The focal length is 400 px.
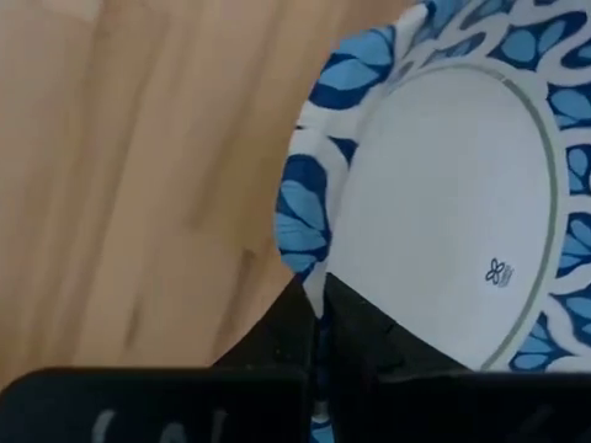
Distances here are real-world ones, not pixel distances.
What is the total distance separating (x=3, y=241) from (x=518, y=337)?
0.216m

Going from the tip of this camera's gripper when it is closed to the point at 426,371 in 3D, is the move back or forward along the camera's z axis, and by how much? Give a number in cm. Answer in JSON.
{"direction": "back", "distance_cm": 5.1}

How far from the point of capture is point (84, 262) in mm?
166

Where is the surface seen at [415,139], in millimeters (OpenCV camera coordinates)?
(42, -29, 142)

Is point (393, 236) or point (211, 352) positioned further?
point (211, 352)

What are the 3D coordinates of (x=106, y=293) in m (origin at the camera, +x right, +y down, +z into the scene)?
(-0.082, 0.031, 0.169)

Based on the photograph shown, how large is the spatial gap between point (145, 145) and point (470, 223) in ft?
0.440

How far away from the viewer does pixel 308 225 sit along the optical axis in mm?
88

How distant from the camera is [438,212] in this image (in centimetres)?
15.3

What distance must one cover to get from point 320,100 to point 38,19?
0.430 ft

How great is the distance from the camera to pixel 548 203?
0.533ft

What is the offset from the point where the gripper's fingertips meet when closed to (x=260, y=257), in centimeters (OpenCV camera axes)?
(-2.2, -0.4, 6.5)

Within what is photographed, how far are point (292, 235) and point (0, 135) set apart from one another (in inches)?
5.49

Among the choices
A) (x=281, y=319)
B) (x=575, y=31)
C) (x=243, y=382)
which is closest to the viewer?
(x=243, y=382)

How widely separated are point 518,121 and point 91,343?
0.653 feet

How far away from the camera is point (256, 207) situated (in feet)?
0.562

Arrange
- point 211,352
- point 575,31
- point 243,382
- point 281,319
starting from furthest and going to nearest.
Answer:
point 211,352 → point 575,31 → point 281,319 → point 243,382

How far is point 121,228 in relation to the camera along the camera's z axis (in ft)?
0.543

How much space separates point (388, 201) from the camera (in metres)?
0.143

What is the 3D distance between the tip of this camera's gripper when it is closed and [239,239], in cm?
7.1

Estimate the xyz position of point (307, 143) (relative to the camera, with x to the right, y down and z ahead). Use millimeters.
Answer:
(3, -17, 88)

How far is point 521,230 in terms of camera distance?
16.3cm

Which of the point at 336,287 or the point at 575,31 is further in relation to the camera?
the point at 575,31

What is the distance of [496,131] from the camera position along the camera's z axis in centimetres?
15.3

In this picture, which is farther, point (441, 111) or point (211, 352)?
point (211, 352)

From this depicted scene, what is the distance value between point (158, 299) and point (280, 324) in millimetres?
115

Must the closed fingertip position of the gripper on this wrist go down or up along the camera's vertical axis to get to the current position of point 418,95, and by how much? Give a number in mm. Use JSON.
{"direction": "up", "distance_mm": 63}
